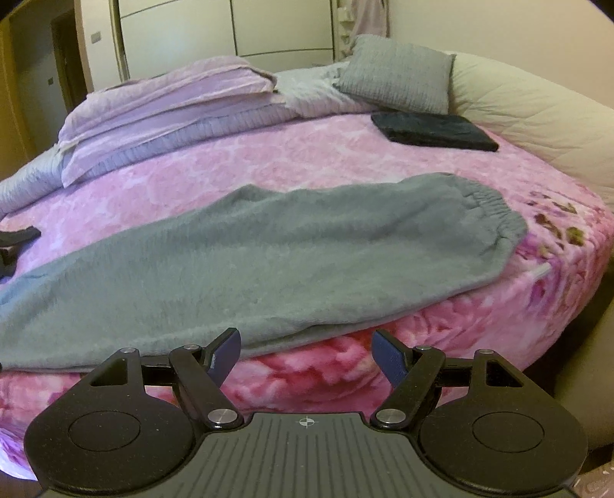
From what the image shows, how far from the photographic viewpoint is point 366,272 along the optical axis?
291mm

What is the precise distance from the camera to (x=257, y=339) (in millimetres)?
243

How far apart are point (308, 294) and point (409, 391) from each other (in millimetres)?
213

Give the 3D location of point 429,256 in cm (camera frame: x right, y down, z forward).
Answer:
(14.2, -0.6, 29.5)

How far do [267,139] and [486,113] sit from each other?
734 millimetres

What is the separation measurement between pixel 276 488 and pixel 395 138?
755mm

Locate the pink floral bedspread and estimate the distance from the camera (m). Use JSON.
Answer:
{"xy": [307, 153], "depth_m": 0.628}

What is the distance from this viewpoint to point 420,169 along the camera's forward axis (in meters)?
0.521

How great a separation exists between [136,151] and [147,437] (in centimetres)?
89.1

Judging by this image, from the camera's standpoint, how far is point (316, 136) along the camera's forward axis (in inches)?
28.02

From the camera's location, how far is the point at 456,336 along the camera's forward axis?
0.270 metres

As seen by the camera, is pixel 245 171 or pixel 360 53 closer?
pixel 245 171

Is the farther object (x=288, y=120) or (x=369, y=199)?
(x=288, y=120)

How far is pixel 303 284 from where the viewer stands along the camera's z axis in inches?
11.33

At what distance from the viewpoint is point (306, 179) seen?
0.526 meters

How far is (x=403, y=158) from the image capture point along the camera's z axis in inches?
22.66

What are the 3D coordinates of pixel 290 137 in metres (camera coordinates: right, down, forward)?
(-0.032, -0.341, 0.720)

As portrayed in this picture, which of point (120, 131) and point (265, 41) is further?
point (265, 41)
